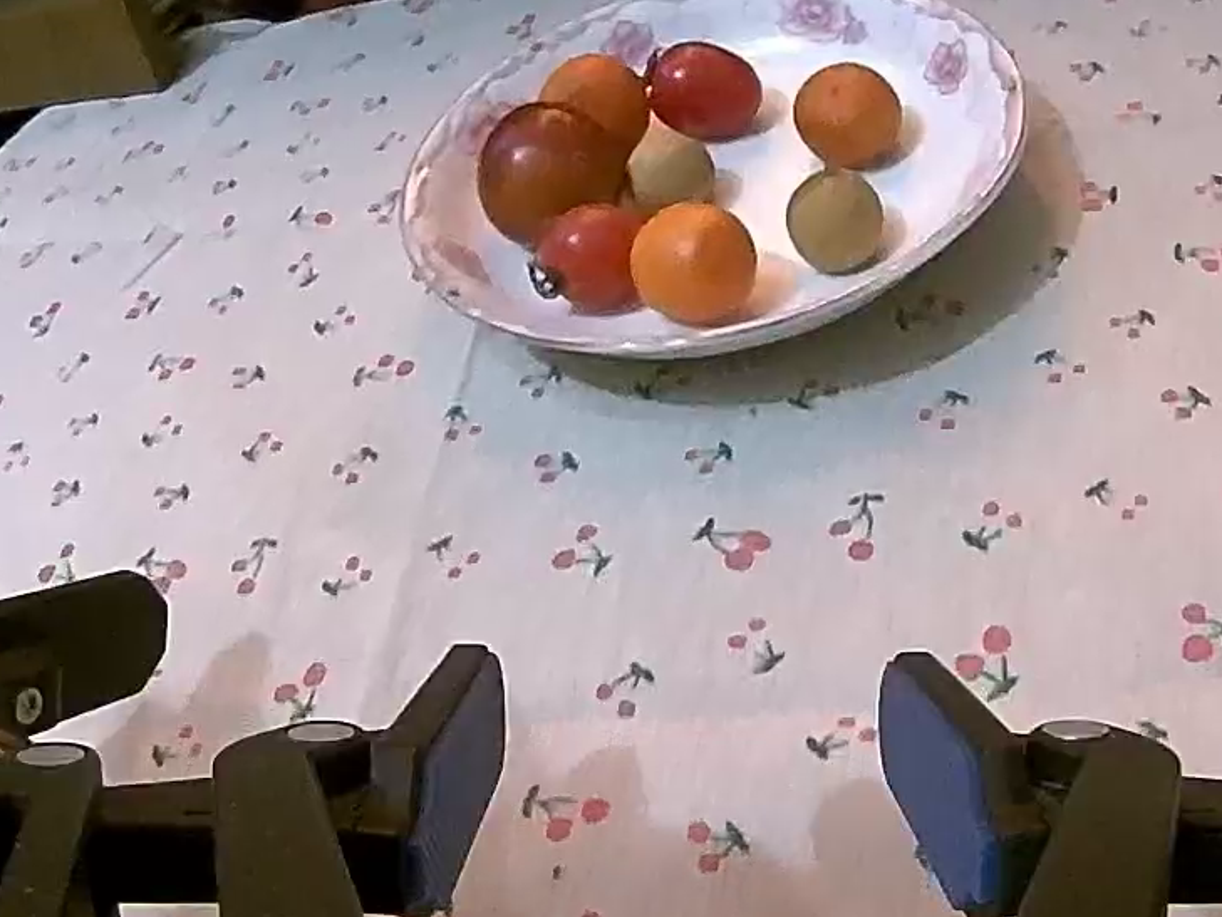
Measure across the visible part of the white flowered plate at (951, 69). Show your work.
Real size ≈ 17.9 cm
Edge pixels: (408, 251), (1021, 84)
Size in pixels = √((1021 − 408)² + (251 − 84)²) = 635 px
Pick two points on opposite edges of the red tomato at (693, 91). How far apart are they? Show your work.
Real size ≈ 3.5 cm
Edge pixels: (649, 91), (761, 91)
Size in pixels = 761 − 649 = 112 px
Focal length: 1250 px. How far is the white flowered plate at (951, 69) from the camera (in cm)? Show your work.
Depth = focal length × real size / size in pixels = 1250 × 17.9 / 635 = 35.2 cm
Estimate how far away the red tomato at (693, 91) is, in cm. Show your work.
Depth = focal length × real size / size in pixels = 1250 × 3.5 / 112 = 39.1 cm
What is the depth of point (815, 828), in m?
0.229
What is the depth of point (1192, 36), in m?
0.397
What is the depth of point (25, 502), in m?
0.341
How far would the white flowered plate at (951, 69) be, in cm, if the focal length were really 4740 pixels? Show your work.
Depth = focal length × real size / size in pixels = 4740 × 17.9 / 635 = 133.6 cm
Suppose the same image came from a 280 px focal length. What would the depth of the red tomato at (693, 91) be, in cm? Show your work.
Depth = focal length × real size / size in pixels = 280 × 3.5 / 112 = 8.8 cm
